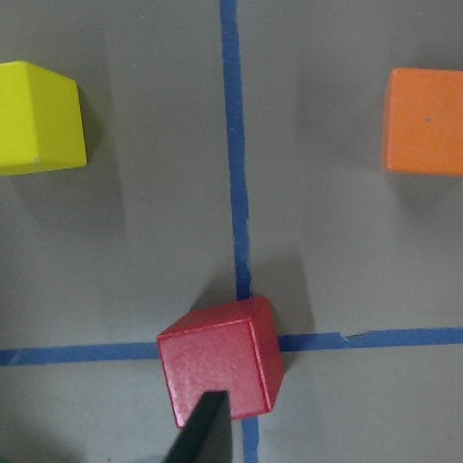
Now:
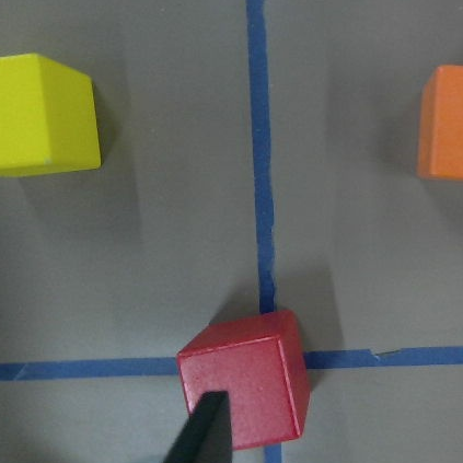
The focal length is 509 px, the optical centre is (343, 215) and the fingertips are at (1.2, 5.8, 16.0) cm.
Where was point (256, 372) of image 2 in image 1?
[229, 351]
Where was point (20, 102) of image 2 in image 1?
[9, 106]
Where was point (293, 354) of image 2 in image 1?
[265, 336]
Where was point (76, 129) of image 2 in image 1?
[62, 131]
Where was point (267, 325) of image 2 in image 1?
[241, 310]
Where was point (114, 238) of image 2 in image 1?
[99, 231]
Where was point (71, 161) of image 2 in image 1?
[58, 160]
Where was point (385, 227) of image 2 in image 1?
[352, 218]
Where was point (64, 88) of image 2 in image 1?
[50, 92]
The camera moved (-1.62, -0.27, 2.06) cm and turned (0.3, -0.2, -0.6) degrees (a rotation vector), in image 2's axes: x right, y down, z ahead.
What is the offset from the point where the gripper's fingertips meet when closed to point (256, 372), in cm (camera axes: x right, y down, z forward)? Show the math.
Same point in image 1: (229, 351)
Lens distortion: small
With the camera's turn undone = (229, 351) rotated by (-0.3, 0.2, 0.6) degrees = (229, 353)
Disparity in x = 229 − 256 = -27 px
Pixels from centre = 229 − 343 = -114 px
Depth = (focal length × move right − pixels from centre × move ahead) / disparity = (509 × (-1.62) − (-114) × 2.06) / (-27) = (-824.58 − (-234.84)) / (-27) = -589.74 / (-27) = 21.8 cm
Right of the camera = (x − centre x) × depth / focal length = (256 − 343) × 21.8 / 509 = -3.7 cm
Down from the camera = (y − centre y) × depth / focal length = (372 − 215) × 21.8 / 509 = 6.7 cm
Offset = (right, down, depth) − fingertips = (-3.7, 6.7, 21.8) − (1.2, 5.8, 16.0) = (-4.9, 0.9, 5.8) cm
Would closing now pinch that exact spot? no
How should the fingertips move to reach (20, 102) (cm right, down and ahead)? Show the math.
Same point in image 1: (9, 106)
Lens distortion: small
With the camera's turn undone = (9, 106) rotated by (-0.3, 0.2, 0.6) degrees = (13, 106)
Disparity in x = 13 − 20 = -7 px, too small to triangulate
Depth ≈ 22.2 cm
Right of the camera = (x − centre x) × depth / focal length = (20 − 343) × 22.2 / 509 = -14.1 cm
Down from the camera = (y − centre y) × depth / focal length = (102 − 215) × 22.2 / 509 = -4.9 cm
Offset = (right, down, depth) − fingertips = (-14.1, -4.9, 22.2) − (1.2, 5.8, 16.0) = (-15.3, -10.7, 6.2) cm
Would closing now pinch that exact spot? no
